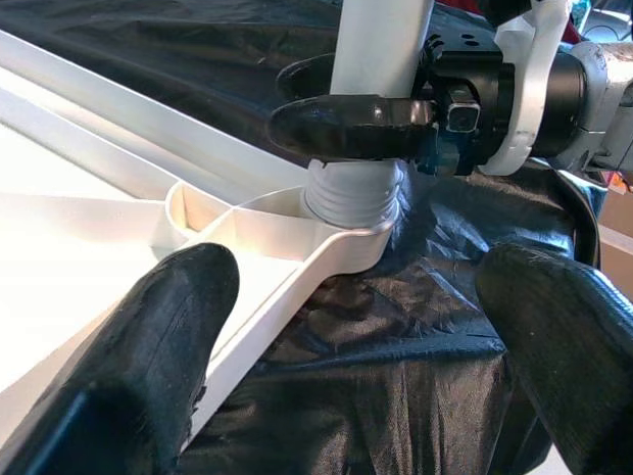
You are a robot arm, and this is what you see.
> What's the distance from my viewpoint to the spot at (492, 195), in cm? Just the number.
30.1
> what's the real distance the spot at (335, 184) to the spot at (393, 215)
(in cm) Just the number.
4.4
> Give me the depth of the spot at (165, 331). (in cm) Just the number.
6.7
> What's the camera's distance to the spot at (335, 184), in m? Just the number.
0.195
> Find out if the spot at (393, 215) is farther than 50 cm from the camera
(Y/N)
N
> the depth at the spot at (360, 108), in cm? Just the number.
16.1
